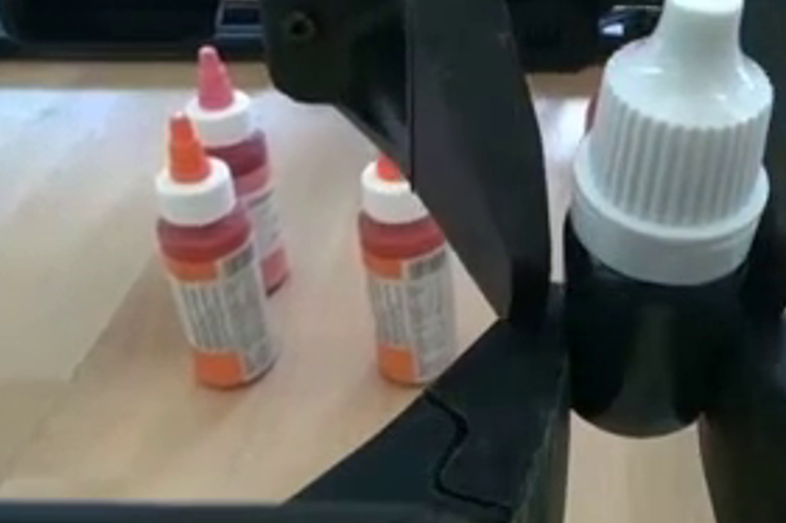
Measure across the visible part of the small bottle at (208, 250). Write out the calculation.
Real span ≈ 3.3 cm
Edges: (166, 262), (252, 238)
Apparent span = √((252 − 166)² + (262 − 238)²) = 89 px
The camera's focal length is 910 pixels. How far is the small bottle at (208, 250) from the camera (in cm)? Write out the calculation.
Depth = focal length × real span / apparent span = 910 × 3.3 / 89 = 33.7 cm
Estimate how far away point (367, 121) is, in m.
0.140
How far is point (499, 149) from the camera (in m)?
0.096
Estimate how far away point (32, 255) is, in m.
0.460
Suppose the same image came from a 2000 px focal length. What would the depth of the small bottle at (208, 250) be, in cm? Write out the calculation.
Depth = focal length × real span / apparent span = 2000 × 3.3 / 89 = 74.2 cm
